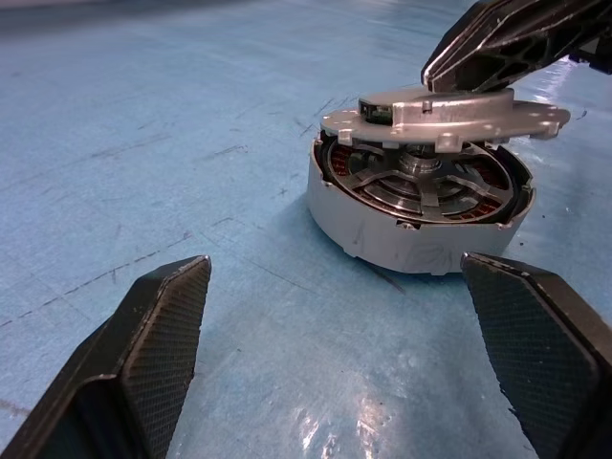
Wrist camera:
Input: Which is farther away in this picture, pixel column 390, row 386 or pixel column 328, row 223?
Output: pixel column 328, row 223
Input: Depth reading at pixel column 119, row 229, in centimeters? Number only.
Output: 16.1
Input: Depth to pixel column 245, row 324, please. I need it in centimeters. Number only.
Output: 12.9
